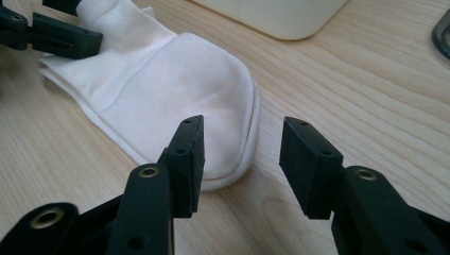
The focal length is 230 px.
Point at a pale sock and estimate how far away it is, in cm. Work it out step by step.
Position in the image: (175, 90)
Opposite edges: (124, 149), (190, 34)
Size in the image = √((190 − 124)² + (149 − 34)²) = 133 px
Real size ≈ 8.0 cm
Depth = focal length × real size / size in the image = 230 × 8.0 / 133 = 13.8 cm
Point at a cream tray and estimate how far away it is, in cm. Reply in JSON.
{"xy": [275, 16], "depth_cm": 15.6}
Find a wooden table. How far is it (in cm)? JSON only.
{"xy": [370, 90], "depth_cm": 14.2}
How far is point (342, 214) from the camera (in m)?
0.066
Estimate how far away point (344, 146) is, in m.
0.125
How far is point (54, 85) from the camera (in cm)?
17.4
